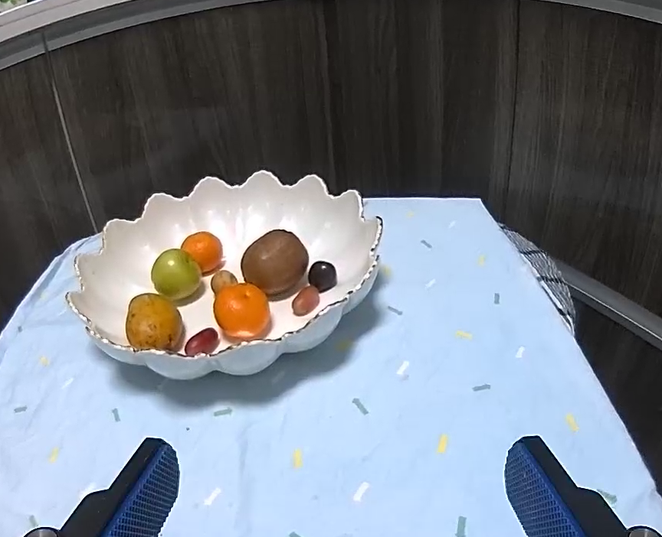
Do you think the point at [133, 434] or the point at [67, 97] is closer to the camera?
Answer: point at [133, 434]
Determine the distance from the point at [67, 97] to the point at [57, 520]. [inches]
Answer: 21.1
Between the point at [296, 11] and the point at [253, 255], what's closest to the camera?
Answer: point at [253, 255]
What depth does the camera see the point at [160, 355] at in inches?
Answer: 11.4
